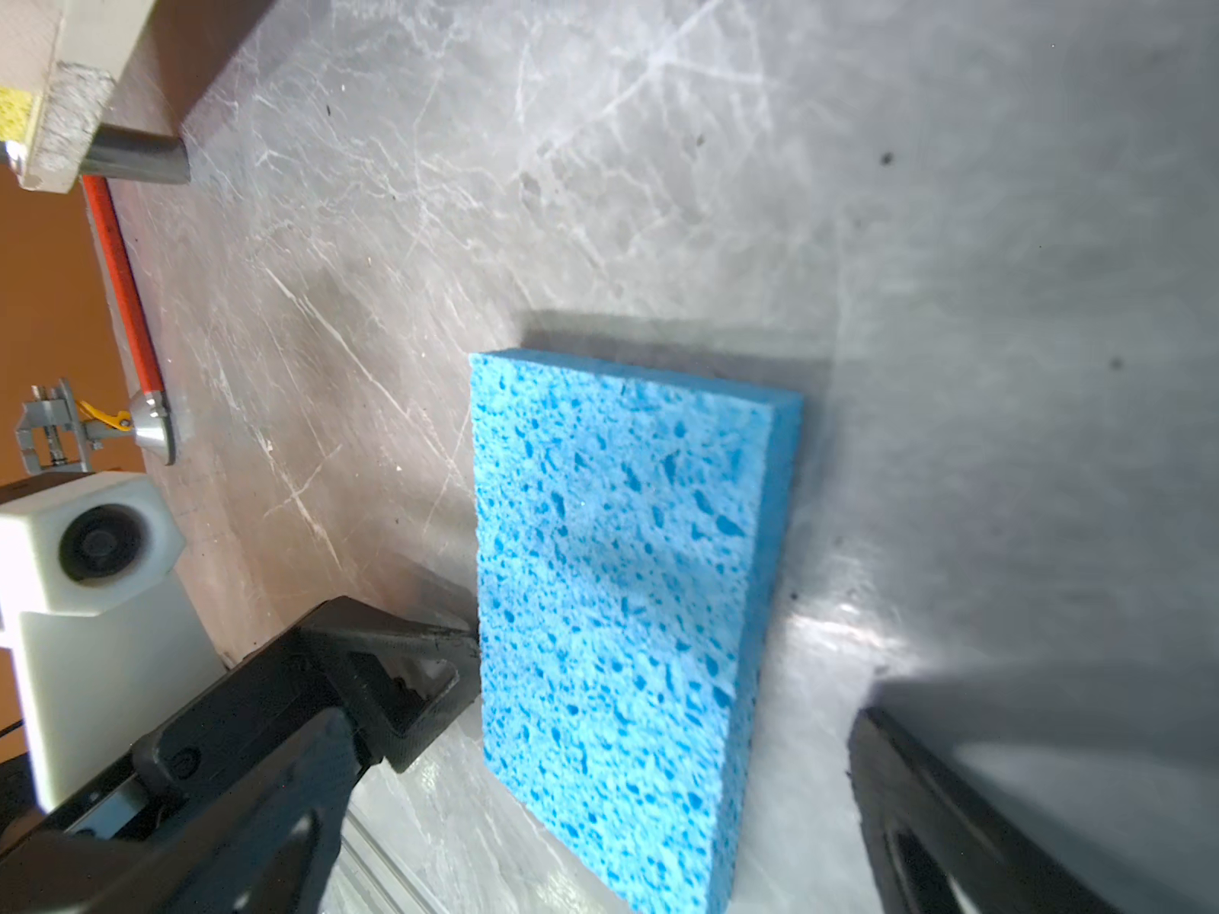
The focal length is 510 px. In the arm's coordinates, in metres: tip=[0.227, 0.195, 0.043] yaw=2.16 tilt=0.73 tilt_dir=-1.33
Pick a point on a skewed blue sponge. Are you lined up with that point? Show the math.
Skewed blue sponge: pixel (634, 468)
Where the gripper would land if lowered straight down: (660, 686)
Gap right in the image: about -0.008 m
Gap up in the image: about 0.044 m
Image right, in the arm's axes = (cos(yaw), sin(yaw)) = (cos(2.16), sin(2.16)) = (-0.556, 0.831)
Image up, in the arm's axes = (-sin(yaw), cos(yaw)) = (-0.831, -0.556)
Move = gap right * image right + gap up * image up = -0.008 * (-0.556, 0.831) + 0.044 * (-0.831, -0.556) = (-0.032, -0.031) m
New position = tip + move = (0.227, 0.195) + (-0.032, -0.031) = (0.195, 0.164) m
Distance to move = sqrt((-0.032)^2 + (-0.031)^2) = 0.045 m
Lined up (within 0.02 m)? 0.045 >= 0.02, so no
